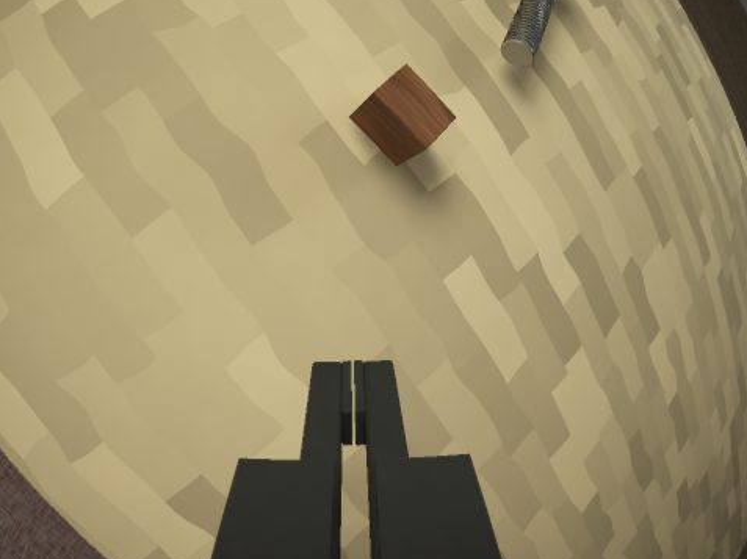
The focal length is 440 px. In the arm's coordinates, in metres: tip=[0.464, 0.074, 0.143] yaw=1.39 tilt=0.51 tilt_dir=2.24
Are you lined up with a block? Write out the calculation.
Block: pixel (403, 116)
Going straight down, the gripper lands at: (297, 347)
Gap right in the image: about 0.037 m
Gap up in the image: about 0.092 m
Image right, in the arm's axes = (cos(yaw), sin(yaw)) = (cos(1.39), sin(1.39)) = (0.180, 0.984)
Image up, in the arm's axes = (-sin(yaw), cos(yaw)) = (-0.984, 0.180)
Move = gap right * image right + gap up * image up = 0.037 * (0.180, 0.984) + 0.092 * (-0.984, 0.180) = (-0.084, 0.053) m
Goal = tip + move = (0.464, 0.074) + (-0.084, 0.053) = (0.380, 0.127) m
Distance to move = sqrt((-0.084)^2 + 0.053^2) = 0.099 m
Lined up (within 0.02 m)? 0.099 >= 0.02, so no
